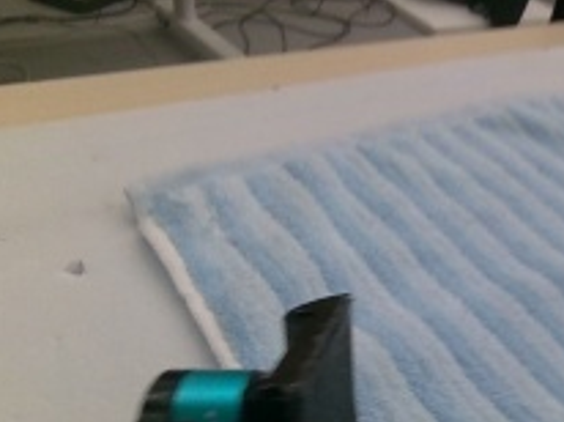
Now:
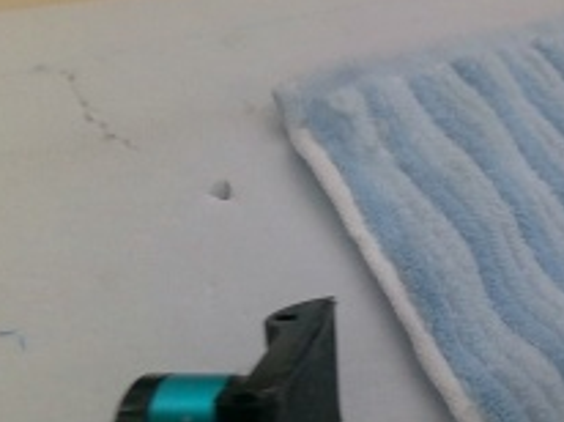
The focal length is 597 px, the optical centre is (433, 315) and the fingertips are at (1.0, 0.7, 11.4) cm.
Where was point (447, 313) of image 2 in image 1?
[253, 346]
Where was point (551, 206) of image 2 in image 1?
[355, 264]
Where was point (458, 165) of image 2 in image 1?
[277, 238]
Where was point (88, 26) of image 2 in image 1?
out of view
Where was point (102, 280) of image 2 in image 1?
out of view
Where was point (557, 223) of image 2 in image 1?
[359, 276]
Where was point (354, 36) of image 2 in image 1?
[201, 148]
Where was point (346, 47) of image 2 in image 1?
[194, 157]
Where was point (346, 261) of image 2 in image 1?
[174, 314]
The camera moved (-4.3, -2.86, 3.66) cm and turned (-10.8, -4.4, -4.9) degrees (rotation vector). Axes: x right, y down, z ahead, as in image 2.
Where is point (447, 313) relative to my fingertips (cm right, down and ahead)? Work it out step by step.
Match in image 1: (253, 346)
Lens distortion: small
With the camera's turn undone = (253, 346) rotated by (10.8, 4.4, 4.9) degrees = (303, 220)
Parallax in x = 303 − 447 = -144 px
Pixels from centre = 303 − 433 = -130 px
Depth = (focal length × move right − pixels from centre × move ahead) ÷ parallax = (597 × (-4.3) − (-130) × 3.66) ÷ (-144) = (-2567.1 − (-475.8)) ÷ (-144) = -2091.3 ÷ (-144) = 14.5 cm
Right of the camera = (x − centre x) × depth ÷ focal length = (447 − 433) × 14.5 ÷ 597 = 0.3 cm
Down from the camera = (y − centre y) × depth ÷ focal length = (313 − 315) × 14.5 ÷ 597 = 0.0 cm
Offset = (right, down, depth) − fingertips = (0.3, 0.0, 14.5) − (1.0, 0.7, 11.4) = (-0.7, -0.7, 3.1) cm
Between the fingers? no
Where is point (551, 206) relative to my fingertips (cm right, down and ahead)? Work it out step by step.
Match in image 1: (355, 264)
Lens distortion: small
With the camera's turn undone = (355, 264) rotated by (10.8, 4.4, 4.9) degrees = (409, 143)
Parallax in x = 409 − 551 = -142 px
Pixels from centre = 409 − 433 = -24 px
Depth = (focal length × move right − pixels from centre × move ahead) ÷ parallax = (597 × (-4.3) − (-24) × 3.66) ÷ (-142) = (-2567.1 − (-87.84)) ÷ (-142) = -2479.26 ÷ (-142) = 17.5 cm
Right of the camera = (x − centre x) × depth ÷ focal length = (551 − 433) × 17.5 ÷ 597 = 3.5 cm
Down from the camera = (y − centre y) × depth ÷ focal length = (206 − 315) × 17.5 ÷ 597 = -3.2 cm
Offset = (right, down, depth) − fingertips = (3.5, -3.2, 17.5) − (1.0, 0.7, 11.4) = (2.5, -3.9, 6.1) cm
Between the fingers? no
